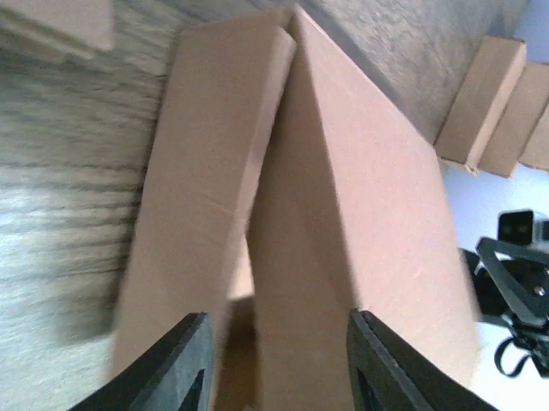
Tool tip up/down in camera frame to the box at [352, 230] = up
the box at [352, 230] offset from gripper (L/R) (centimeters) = right 2.4
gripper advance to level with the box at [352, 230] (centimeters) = 2.7
